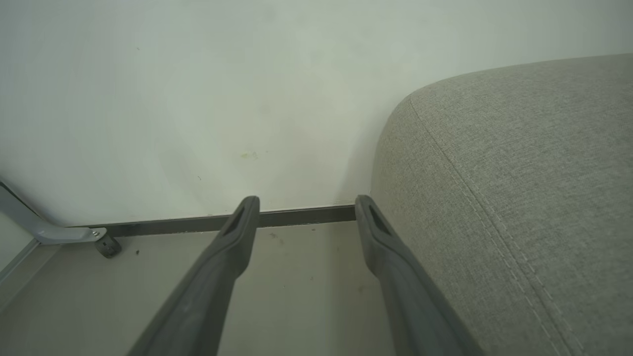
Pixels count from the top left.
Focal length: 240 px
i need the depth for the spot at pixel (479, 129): 7.5 inches from the camera.
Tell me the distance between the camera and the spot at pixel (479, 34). Depth: 12.4 inches.
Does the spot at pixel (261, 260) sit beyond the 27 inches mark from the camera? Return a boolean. False
